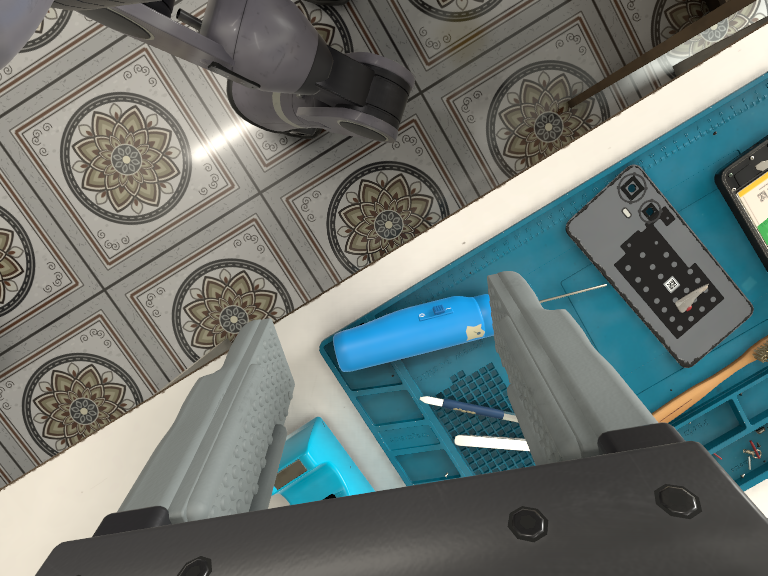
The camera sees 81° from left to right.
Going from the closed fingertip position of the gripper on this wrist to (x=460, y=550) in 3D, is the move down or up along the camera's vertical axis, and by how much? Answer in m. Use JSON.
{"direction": "down", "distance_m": 0.016}

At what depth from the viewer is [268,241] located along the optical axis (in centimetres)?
109.0

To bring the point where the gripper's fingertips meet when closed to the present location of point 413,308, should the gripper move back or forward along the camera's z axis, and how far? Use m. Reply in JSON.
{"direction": "forward", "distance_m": 0.187}

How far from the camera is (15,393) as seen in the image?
1.117m

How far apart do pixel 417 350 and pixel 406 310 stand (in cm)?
3.1

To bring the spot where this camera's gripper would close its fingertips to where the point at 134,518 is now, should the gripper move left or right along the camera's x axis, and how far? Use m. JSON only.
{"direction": "left", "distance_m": 0.045}

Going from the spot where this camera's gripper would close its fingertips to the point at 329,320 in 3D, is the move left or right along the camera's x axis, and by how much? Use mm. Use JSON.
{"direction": "left", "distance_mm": 44}

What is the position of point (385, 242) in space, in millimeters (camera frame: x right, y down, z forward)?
(4, -111, 1100)

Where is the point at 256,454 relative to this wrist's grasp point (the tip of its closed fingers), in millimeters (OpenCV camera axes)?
(-34, 28, -36)

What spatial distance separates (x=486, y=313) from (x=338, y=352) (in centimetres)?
11.1

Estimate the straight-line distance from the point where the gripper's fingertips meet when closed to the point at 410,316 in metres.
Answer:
0.181

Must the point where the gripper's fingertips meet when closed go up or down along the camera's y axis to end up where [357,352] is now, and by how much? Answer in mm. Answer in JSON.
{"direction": "down", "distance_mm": 31}

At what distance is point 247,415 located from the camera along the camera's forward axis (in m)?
0.110

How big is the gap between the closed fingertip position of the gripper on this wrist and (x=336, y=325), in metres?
0.212

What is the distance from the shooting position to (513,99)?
1.066 meters

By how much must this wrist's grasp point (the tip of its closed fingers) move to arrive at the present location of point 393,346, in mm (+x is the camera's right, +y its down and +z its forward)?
(6, 27, 174)

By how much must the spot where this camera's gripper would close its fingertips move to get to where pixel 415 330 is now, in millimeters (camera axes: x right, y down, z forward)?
(22, 16, 175)

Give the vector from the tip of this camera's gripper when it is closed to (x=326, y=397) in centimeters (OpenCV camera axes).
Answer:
(-4.7, 7.4, 21.6)

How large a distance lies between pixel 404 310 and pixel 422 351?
0.109 ft

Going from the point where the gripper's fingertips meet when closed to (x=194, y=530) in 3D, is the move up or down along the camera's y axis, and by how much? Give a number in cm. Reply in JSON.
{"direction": "down", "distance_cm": 2.0}
